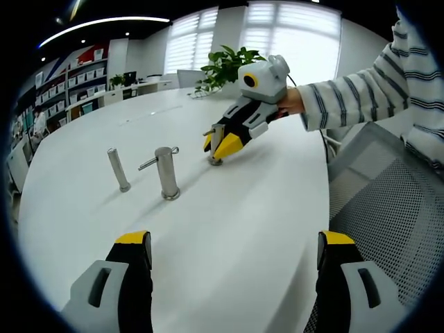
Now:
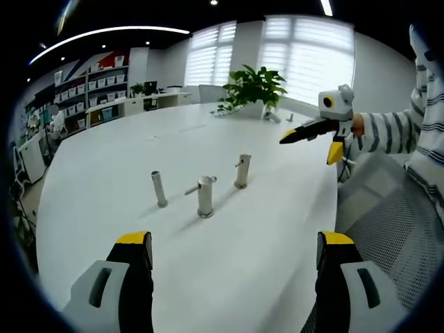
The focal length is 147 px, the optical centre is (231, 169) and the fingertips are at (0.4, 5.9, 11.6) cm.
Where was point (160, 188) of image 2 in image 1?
[119, 169]
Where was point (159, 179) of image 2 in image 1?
[117, 158]
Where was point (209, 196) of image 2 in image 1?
[171, 171]
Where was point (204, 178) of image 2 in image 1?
[162, 149]
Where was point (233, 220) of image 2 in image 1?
[204, 202]
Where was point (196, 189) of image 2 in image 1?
[154, 162]
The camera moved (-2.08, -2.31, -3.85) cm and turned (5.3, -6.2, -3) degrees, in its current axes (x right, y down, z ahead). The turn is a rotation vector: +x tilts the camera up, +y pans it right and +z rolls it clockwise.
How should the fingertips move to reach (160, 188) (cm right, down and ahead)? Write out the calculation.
Match in image 1: (119, 169)
Lens distortion: too large to triangulate
Depth ≈ 20.1 cm
Right of the camera ≈ -10.7 cm
Down from the camera ≈ 2.9 cm
From the fingertips = (right, down, depth) - fingertips = (-10.7, 2.9, 20.1) - (0.4, 5.9, 11.6) = (-11.1, -3.0, 8.5) cm
Between the fingers? no
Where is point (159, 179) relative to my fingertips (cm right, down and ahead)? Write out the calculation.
Match in image 1: (117, 158)
Lens distortion: too large to triangulate
Depth ≈ 19.6 cm
Right of the camera ≈ -10.5 cm
Down from the camera ≈ 1.4 cm
From the fingertips = (right, down, depth) - fingertips = (-10.5, 1.4, 19.6) - (0.4, 5.9, 11.6) = (-10.9, -4.5, 8.0) cm
Between the fingers? no
